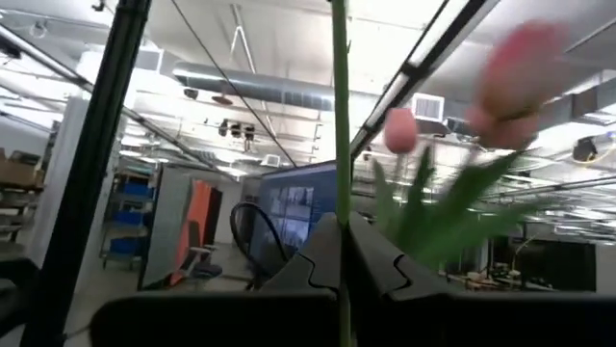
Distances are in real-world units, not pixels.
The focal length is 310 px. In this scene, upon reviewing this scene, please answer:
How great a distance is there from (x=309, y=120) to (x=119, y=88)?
4.480 meters

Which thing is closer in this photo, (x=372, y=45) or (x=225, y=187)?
(x=372, y=45)

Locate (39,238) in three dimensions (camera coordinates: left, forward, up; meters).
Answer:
(3.056, 3.450, -0.715)

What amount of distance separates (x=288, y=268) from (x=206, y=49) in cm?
389.5

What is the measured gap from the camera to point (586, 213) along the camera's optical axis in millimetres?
4695

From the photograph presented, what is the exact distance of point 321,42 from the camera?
9.958ft

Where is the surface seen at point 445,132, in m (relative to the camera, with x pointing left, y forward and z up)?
(-1.710, 3.968, 0.542)

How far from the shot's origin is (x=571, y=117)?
3399 mm

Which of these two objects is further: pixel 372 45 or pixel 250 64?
pixel 250 64

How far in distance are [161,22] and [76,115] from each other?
5.510ft

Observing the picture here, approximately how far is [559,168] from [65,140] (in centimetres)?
669.0

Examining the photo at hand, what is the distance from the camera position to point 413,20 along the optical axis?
2502 mm

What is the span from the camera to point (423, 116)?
371.2cm

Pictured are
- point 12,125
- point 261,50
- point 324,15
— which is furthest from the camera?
point 12,125

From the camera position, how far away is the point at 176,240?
4093 millimetres

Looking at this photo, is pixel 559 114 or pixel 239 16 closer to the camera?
pixel 239 16

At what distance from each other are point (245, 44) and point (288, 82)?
58.9 centimetres

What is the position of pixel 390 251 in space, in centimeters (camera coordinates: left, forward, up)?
(-1.9, 7.5, -1.8)

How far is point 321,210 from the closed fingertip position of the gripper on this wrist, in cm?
76.7

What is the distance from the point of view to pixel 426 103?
373.3 cm

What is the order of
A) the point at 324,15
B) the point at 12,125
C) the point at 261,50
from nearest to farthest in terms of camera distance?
the point at 324,15, the point at 261,50, the point at 12,125

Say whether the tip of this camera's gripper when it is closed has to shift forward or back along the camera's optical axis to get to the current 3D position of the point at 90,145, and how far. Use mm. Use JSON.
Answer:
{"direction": "forward", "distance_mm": 341}

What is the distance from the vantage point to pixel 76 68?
389.8cm

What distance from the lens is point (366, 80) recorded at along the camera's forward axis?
3430 mm

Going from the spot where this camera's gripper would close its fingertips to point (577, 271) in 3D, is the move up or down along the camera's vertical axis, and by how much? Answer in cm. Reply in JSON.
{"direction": "down", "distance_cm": 133.5}

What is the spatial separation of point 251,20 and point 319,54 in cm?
74.5

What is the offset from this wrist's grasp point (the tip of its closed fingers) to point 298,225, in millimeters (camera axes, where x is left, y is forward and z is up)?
(51, 873, -139)
